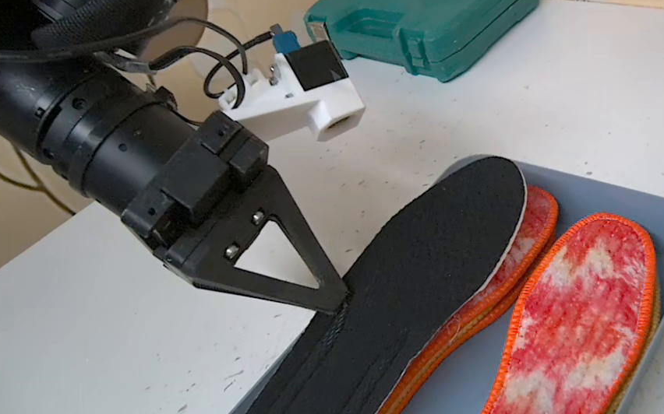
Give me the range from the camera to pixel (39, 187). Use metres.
0.720

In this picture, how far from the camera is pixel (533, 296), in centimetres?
28.2

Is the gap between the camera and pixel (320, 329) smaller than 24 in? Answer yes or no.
yes

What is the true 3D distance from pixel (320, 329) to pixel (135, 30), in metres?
0.174

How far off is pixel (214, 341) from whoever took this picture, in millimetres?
427

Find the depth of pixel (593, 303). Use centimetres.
26.2

